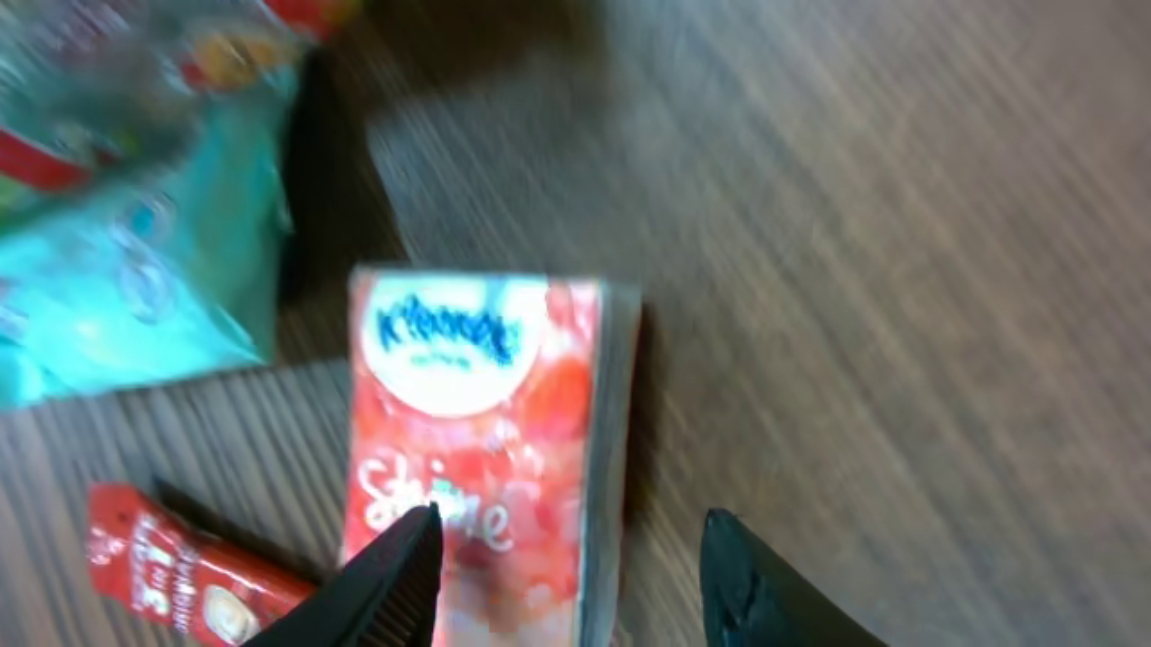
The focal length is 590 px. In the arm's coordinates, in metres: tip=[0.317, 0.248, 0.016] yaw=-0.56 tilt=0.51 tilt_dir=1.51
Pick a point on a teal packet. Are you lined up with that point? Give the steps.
Teal packet: pixel (141, 257)
Where the gripper would land: (572, 531)
Error right in the picture ~ -0.092 m
Error up in the picture ~ 0.047 m
Picture right, in the arm's axes = (cos(yaw), sin(yaw)) = (cos(-0.56), sin(-0.56)) = (0.847, -0.531)
Picture up, in the arm's axes = (-sin(yaw), cos(yaw)) = (0.531, 0.847)
Move = error right * picture right + error up * picture up = -0.092 * (0.847, -0.531) + 0.047 * (0.531, 0.847) = (-0.053, 0.089) m
New position = tip + move = (0.317, 0.248) + (-0.053, 0.089) = (0.264, 0.337) m
Length of the move = sqrt((-0.053)**2 + 0.089**2) = 0.104 m
Lined up (within 0.02 m)? 0.104 >= 0.02, so no
